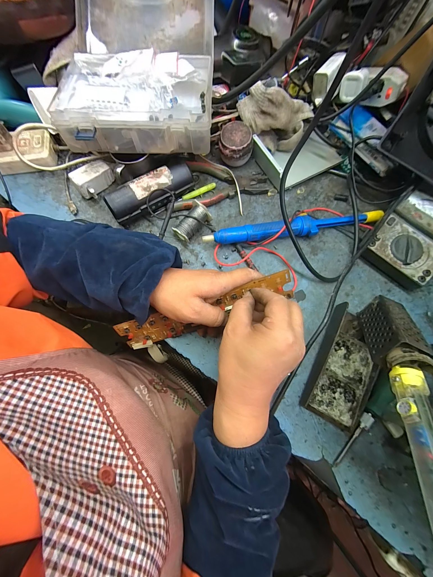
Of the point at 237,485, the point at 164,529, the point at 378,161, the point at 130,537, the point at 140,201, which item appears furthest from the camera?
the point at 378,161

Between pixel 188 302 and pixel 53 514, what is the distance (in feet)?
0.59

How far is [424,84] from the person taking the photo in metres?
0.33

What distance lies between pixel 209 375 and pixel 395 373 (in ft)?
0.70

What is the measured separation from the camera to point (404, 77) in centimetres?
38.2

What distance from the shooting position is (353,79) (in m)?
0.40

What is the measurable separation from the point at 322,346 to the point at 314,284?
0.10 m

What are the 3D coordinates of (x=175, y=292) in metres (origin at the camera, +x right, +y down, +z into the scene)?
(-0.047, 0.004, 0.251)

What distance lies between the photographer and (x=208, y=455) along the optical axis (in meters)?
0.21

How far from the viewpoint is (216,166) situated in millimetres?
413

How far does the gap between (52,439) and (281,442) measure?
0.22 meters

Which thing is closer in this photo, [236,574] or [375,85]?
[236,574]

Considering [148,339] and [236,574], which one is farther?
[148,339]

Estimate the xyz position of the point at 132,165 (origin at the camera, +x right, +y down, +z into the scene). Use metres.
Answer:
(-0.139, -0.203, 0.360)

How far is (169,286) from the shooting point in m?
0.25

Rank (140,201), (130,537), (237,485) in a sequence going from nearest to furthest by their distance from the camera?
(130,537), (237,485), (140,201)

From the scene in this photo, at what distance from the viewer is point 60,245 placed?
10.74 inches

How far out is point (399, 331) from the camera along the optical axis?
221mm

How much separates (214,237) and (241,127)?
8.46 inches

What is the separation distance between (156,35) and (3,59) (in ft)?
0.93

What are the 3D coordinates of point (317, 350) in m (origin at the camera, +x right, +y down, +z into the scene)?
(0.153, 0.094, 0.331)

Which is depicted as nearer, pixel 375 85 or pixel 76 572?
pixel 76 572

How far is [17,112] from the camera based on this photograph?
403 millimetres
